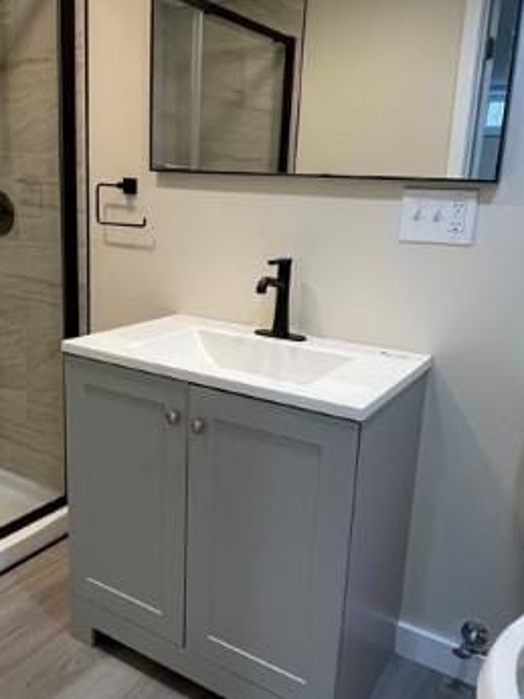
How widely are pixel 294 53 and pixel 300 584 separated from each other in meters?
1.31

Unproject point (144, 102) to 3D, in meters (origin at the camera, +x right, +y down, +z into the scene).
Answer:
(-0.37, -0.79, 1.93)

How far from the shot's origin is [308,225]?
170cm

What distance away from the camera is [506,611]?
1.64 meters

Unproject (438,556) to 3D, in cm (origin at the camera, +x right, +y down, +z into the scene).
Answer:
(47, 55, 170)

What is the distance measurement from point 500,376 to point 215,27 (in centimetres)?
123

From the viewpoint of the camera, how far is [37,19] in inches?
82.5

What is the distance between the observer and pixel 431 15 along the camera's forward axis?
1.45 metres

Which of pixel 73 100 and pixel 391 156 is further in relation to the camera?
pixel 73 100

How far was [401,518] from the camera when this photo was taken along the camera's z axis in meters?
1.62

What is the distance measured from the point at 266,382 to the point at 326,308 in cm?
49

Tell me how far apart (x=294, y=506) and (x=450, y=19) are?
1157 millimetres

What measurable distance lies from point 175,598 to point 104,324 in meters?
1.03

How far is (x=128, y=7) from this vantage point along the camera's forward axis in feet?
6.22

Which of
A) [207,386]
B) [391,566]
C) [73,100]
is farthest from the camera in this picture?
[73,100]

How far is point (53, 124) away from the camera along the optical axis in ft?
7.04

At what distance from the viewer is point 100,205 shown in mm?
2099

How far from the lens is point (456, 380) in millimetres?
1589

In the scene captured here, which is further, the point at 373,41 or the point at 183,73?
the point at 183,73

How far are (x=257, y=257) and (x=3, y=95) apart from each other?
4.09 ft

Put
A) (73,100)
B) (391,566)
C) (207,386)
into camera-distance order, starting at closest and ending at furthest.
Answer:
(207,386), (391,566), (73,100)

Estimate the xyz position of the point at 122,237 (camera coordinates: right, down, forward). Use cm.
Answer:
(-48, -38, 207)
